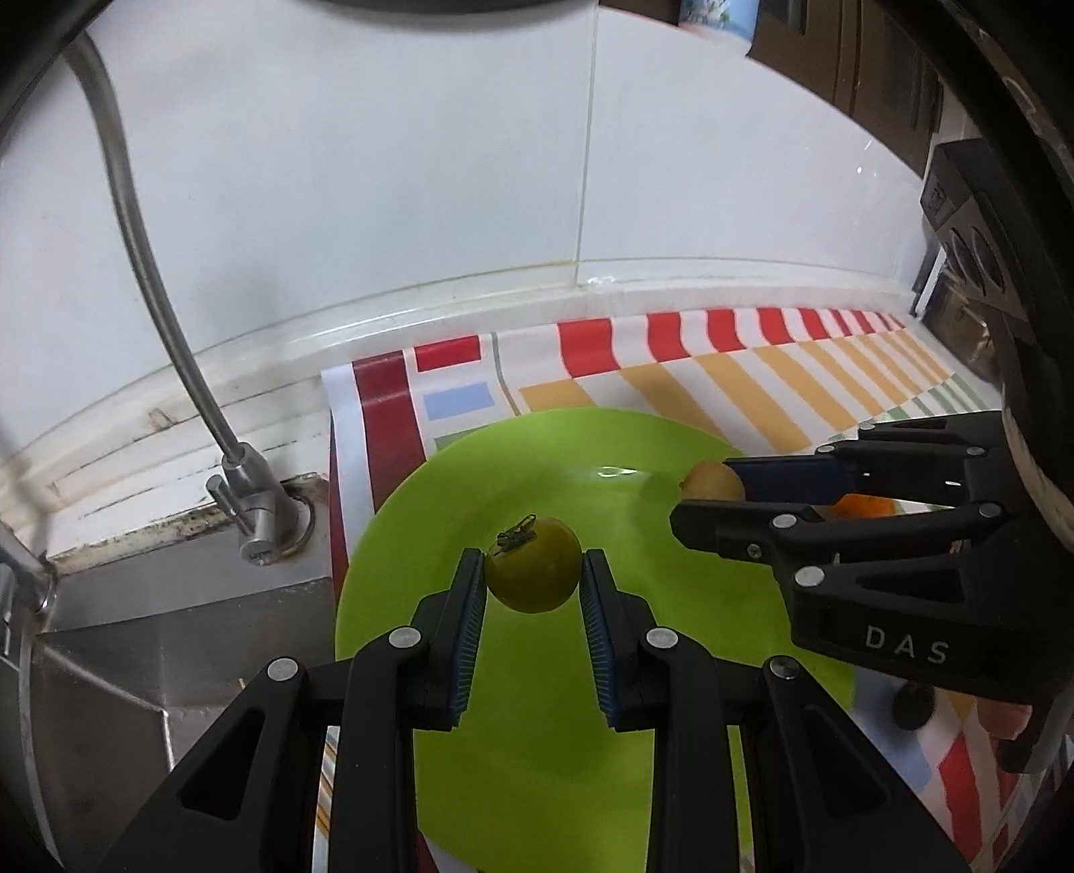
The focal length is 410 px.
Give the position of the curved tap in the camera frame (x right, y down, z forward), in cm.
(-12.9, 2.5, 16.0)

